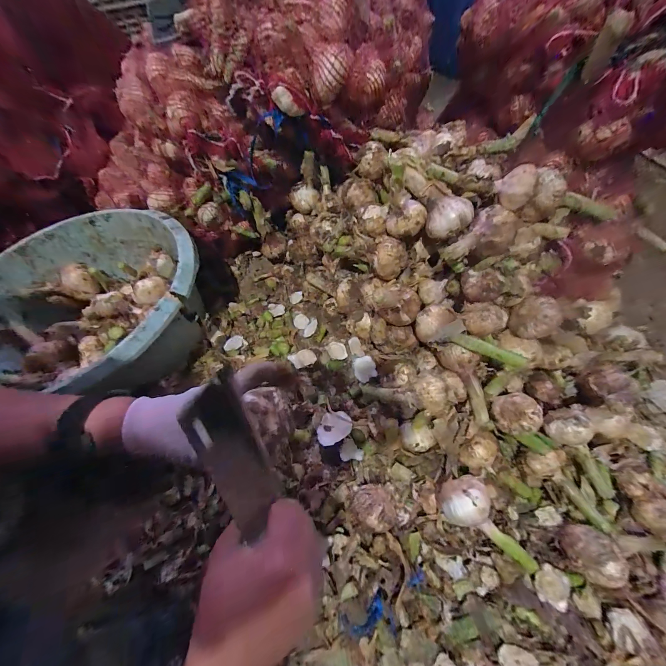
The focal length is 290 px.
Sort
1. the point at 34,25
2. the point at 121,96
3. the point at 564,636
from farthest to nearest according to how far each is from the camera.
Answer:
1. the point at 34,25
2. the point at 121,96
3. the point at 564,636

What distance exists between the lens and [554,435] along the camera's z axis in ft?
1.224

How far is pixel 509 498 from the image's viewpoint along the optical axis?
380mm

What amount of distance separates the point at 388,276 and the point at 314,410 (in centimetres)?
21.6

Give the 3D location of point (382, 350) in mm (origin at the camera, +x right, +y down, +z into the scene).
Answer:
(73, 26, 430)

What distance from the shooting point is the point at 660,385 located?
0.456 metres

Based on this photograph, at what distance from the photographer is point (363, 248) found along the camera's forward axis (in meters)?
0.402

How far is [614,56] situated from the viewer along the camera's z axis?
0.324 m

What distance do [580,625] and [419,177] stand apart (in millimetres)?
554

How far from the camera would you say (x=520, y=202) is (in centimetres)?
33.8

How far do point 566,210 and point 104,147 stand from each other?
92.5cm

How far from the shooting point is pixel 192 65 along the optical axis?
0.441 meters

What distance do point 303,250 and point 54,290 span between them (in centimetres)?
47.1

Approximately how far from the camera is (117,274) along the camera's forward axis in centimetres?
61.9

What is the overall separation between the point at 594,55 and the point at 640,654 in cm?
63.9

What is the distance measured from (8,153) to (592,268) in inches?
43.07

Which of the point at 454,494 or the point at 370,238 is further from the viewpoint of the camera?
the point at 370,238

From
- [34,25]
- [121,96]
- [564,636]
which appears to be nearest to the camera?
[564,636]

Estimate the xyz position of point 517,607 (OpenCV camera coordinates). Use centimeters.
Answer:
(21.1, 31.4, 32.9)

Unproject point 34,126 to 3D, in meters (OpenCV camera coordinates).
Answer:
(-0.610, -0.421, 0.587)

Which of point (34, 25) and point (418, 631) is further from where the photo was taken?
point (34, 25)

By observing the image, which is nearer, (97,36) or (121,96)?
(121,96)

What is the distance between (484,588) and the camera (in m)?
0.337
